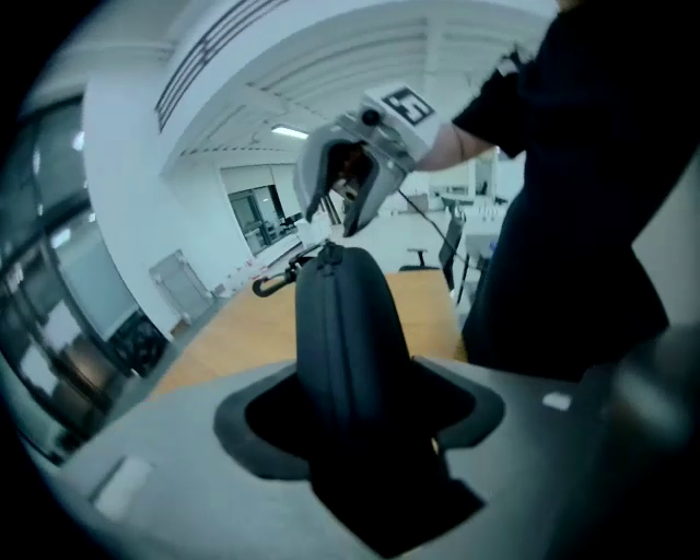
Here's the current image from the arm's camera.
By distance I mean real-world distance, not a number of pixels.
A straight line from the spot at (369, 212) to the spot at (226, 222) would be 3662 millimeters long.
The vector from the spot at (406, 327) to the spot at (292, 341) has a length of 313 millimeters.
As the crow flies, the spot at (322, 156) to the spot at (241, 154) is 4198 millimeters.
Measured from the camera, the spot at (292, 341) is 430 millimeters away.
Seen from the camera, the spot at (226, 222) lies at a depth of 2596 millimeters.
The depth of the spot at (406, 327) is 400 millimeters.
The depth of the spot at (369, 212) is 121 millimeters.
